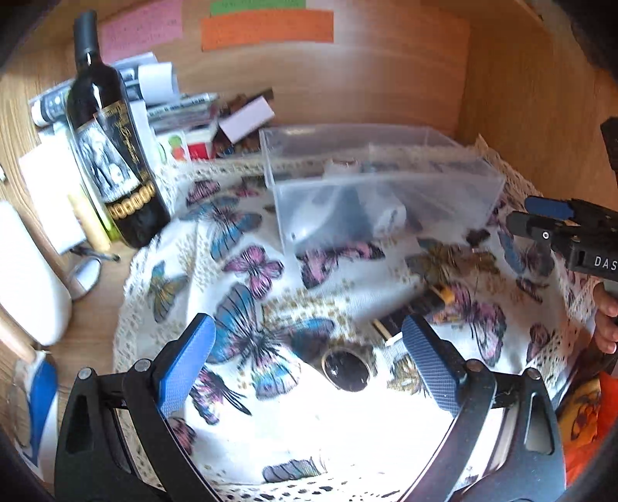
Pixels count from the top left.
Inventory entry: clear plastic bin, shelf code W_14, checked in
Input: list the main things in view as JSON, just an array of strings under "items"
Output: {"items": ["dark bottle", "clear plastic bin", "butterfly-print cloth", "matchbox-like small box", "round dark-faced object", "paper notes on the back panel", "stack of papers and small boxes", "gripper jaws with blue pads", "second gripper at the right edge", "part of a hand"]}
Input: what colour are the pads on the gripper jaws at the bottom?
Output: Blue
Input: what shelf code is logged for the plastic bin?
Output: The plastic bin is logged under shelf code W_14.
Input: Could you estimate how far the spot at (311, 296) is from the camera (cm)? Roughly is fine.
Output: 18cm
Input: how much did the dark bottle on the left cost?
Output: I can't tell what the bottle cost from the photo.
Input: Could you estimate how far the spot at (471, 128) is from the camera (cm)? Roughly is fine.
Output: 38cm
